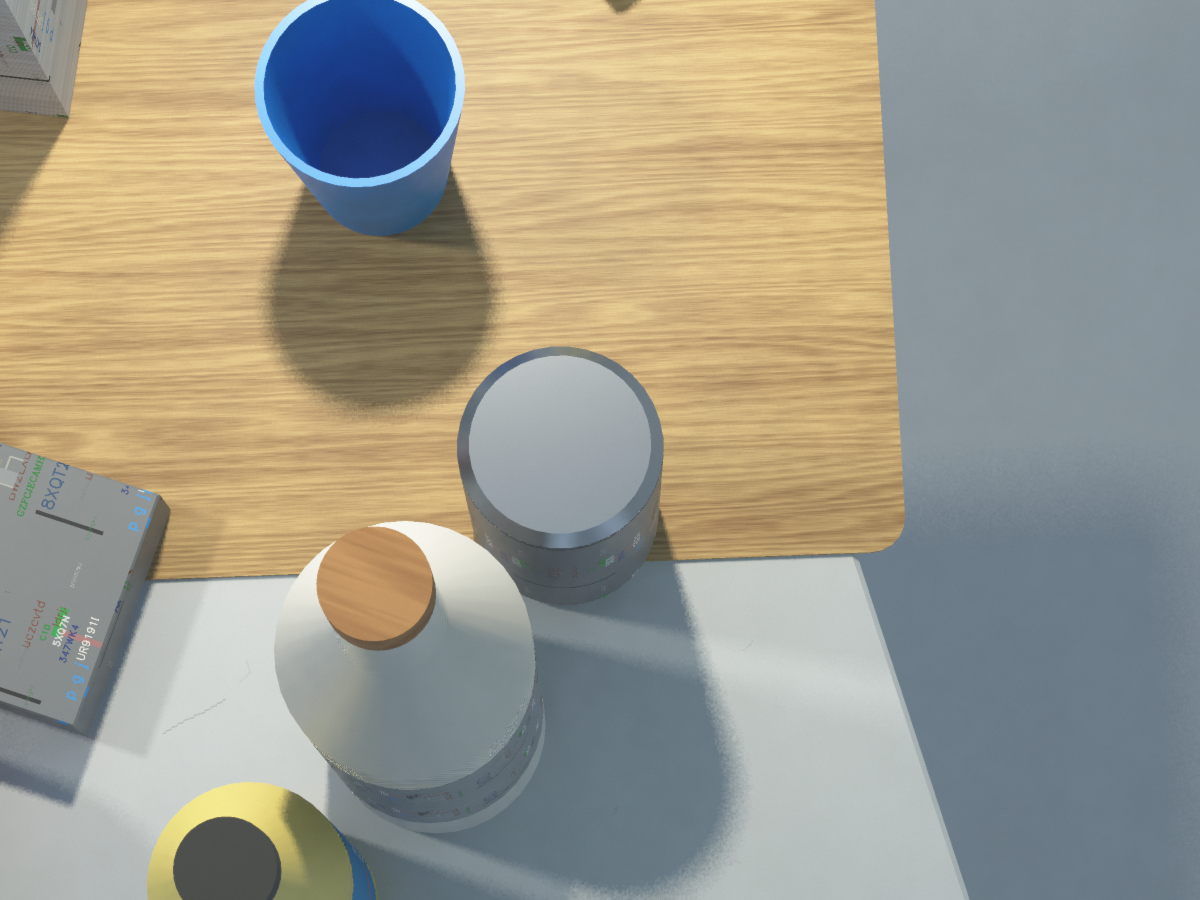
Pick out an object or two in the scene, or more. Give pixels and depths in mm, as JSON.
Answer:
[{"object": "can", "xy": [562, 472], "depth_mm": 994}, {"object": "cup", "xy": [364, 107], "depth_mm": 1138}]

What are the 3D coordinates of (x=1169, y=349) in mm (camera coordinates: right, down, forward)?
(380, -67, 2088)

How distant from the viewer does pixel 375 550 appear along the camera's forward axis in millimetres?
809

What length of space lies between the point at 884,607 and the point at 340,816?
0.997 m

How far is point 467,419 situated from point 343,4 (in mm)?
159

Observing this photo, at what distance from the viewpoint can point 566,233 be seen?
1.137 metres

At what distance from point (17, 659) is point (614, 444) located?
232 mm

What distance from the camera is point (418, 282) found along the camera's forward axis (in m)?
1.133

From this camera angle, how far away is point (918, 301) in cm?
209.5

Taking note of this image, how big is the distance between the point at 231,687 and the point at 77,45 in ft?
0.798

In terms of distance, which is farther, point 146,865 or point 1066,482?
point 1066,482

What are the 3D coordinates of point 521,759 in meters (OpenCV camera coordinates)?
(-0.026, 0.101, 1.021)

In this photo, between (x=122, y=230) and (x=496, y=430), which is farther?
(x=122, y=230)

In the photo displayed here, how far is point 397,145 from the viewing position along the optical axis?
1139 mm

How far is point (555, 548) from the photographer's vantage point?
993 mm

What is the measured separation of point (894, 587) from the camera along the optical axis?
205.5 centimetres

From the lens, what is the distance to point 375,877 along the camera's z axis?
109.0cm

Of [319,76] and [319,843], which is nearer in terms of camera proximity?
[319,843]
